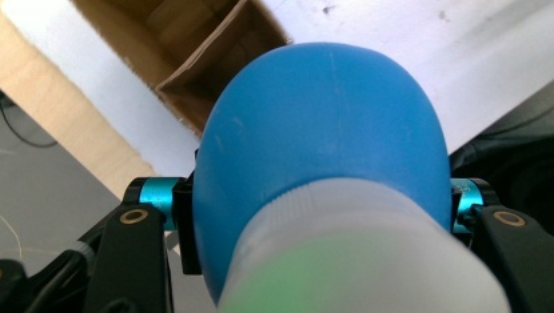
> I'm trying to figure out if point (x=128, y=177) or the bottle at (x=322, y=157) is closer to the camera. Which?
the bottle at (x=322, y=157)
> Tell me if point (x=146, y=140) is beyond 0.9 m from the camera.
no
> Between point (x=477, y=191) and point (x=278, y=27), what's closest to the camera?
point (x=477, y=191)
> Compute the depth of point (x=80, y=148) in camera coordinates.
0.389 m
> Compare point (x=174, y=212) with point (x=411, y=37): which one is closer to the camera?
point (x=174, y=212)
